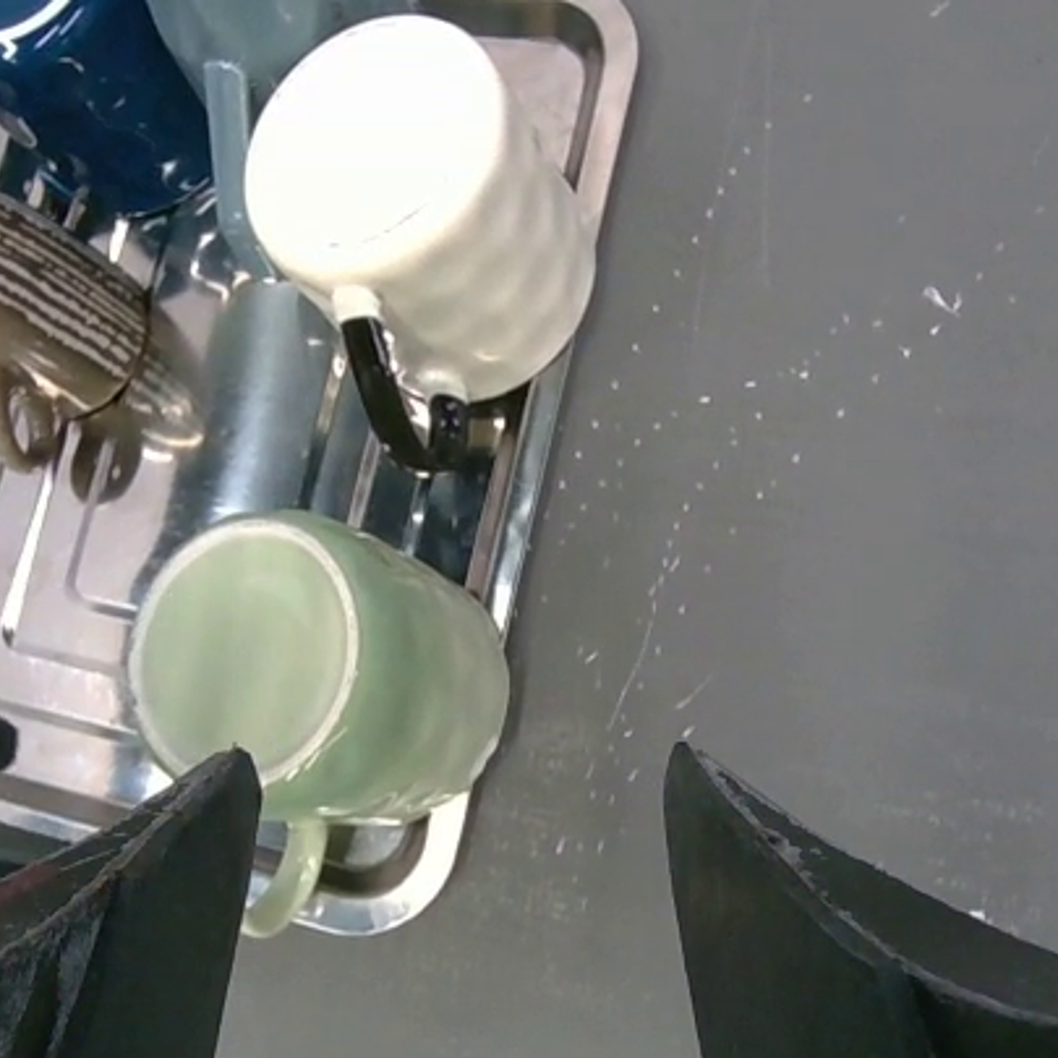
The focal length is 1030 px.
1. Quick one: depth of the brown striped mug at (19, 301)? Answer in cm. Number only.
33.8
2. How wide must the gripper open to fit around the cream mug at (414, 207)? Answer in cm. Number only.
8.0
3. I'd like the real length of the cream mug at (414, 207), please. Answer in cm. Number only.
11.5
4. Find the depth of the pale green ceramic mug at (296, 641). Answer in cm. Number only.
26.1
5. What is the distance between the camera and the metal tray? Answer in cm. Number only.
39.3
